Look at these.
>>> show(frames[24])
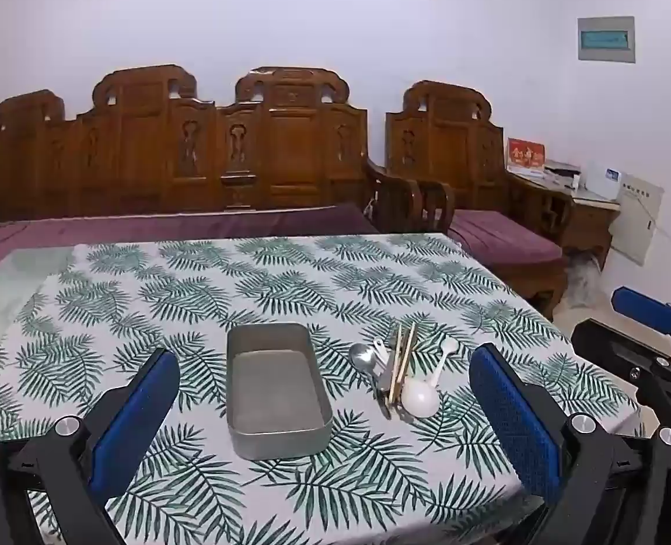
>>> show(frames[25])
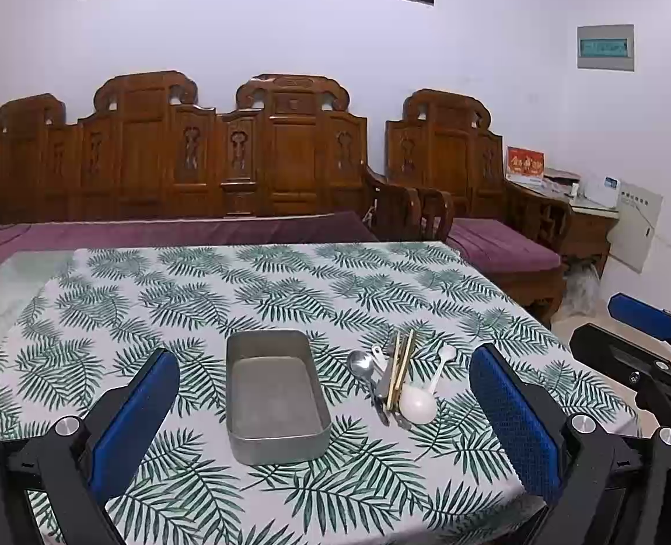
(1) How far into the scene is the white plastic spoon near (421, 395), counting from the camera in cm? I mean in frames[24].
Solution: 46.8
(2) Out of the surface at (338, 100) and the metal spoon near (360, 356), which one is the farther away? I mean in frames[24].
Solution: surface at (338, 100)
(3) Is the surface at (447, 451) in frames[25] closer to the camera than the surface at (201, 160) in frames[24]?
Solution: yes
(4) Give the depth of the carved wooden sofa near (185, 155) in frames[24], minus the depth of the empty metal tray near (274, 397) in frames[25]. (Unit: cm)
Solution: 95.7
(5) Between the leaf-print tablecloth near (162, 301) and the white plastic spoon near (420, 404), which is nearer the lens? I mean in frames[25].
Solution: white plastic spoon
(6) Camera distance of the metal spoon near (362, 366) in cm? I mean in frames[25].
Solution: 54.6
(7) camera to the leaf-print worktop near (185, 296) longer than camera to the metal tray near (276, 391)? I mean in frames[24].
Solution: yes
